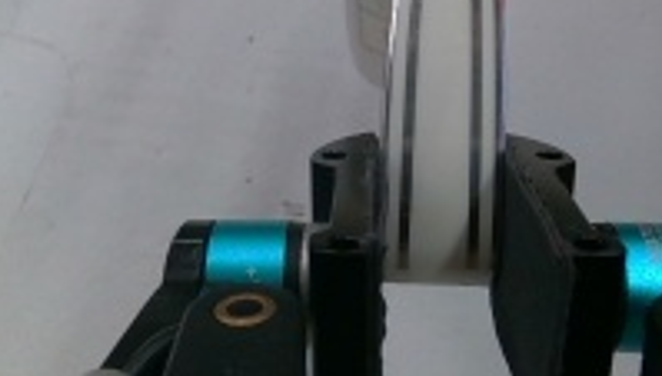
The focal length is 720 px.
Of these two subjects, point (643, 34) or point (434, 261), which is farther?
point (643, 34)

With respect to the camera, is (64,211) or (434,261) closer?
(434,261)

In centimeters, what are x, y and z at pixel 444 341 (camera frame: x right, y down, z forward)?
(3.9, 5.2, 24.8)

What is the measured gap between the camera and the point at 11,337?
0.248 metres

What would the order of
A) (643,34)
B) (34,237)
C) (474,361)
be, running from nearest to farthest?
(474,361) < (34,237) < (643,34)

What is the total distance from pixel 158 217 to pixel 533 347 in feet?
0.681

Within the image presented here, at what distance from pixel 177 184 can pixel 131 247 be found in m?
0.030

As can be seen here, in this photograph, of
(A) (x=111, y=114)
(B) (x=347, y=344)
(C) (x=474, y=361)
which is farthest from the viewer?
(A) (x=111, y=114)

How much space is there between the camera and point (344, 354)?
0.266ft

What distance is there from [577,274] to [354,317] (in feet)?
0.079

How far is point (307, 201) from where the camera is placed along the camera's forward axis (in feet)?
0.898

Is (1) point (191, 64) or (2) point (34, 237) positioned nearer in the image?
(2) point (34, 237)

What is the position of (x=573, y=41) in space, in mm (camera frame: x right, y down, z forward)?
(108, -65, 314)

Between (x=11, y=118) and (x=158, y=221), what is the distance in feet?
0.253

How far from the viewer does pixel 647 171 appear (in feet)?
0.927

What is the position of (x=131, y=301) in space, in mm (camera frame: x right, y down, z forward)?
(-69, 39, 255)

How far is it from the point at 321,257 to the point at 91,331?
193 mm

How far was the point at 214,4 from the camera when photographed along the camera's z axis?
31.9cm

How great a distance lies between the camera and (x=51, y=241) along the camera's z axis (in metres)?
0.265

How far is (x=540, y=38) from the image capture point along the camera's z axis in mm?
315

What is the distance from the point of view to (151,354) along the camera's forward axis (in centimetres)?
7.3

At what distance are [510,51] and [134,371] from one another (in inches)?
10.64

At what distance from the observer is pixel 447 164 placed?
9.4cm
